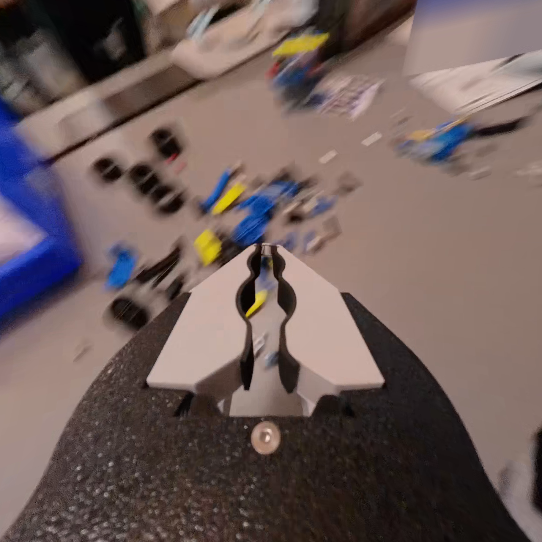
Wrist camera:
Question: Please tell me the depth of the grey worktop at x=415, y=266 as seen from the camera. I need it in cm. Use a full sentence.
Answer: The grey worktop at x=415, y=266 is at a depth of 22.3 cm.

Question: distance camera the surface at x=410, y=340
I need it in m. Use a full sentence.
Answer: The surface at x=410, y=340 lies at roughly 0.195 m from the camera.

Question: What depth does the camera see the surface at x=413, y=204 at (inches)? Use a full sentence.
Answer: The distance from the camera to the surface at x=413, y=204 is 10.0 in.

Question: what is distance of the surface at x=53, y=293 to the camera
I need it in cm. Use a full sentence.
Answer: The surface at x=53, y=293 appears at a camera distance of 25.8 cm.

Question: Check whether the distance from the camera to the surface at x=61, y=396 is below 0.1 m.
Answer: No

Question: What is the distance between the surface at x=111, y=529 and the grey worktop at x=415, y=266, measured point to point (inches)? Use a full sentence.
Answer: The distance separating the surface at x=111, y=529 and the grey worktop at x=415, y=266 is roughly 9.8 in.

